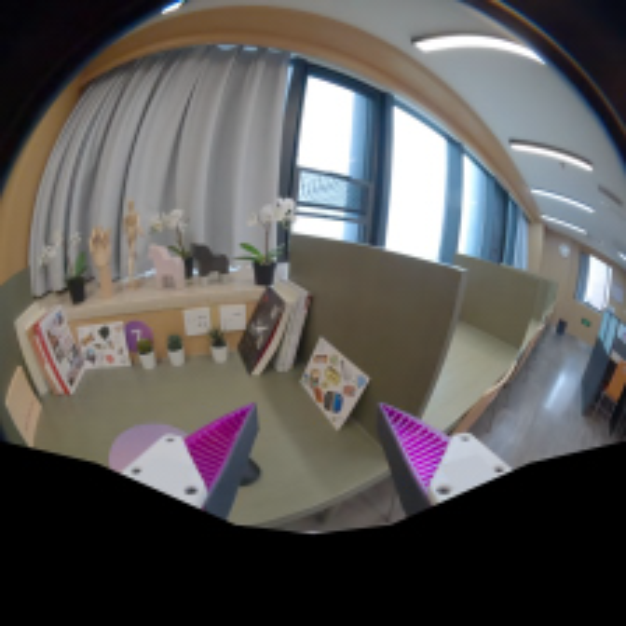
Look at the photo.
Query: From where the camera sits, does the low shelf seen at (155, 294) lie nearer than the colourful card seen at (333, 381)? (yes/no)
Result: No
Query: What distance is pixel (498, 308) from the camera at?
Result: It's roughly 105.8 cm from the lens.
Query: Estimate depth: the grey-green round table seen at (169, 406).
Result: Approximately 51.3 cm.
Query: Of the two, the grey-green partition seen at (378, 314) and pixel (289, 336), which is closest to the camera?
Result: The grey-green partition seen at (378, 314) is in front.
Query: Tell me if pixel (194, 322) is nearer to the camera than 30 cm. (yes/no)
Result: No
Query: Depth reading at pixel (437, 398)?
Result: Roughly 63.5 cm.
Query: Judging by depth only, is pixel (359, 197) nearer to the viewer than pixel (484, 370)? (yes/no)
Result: No
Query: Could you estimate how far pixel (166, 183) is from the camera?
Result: It's roughly 84.9 cm from the lens.
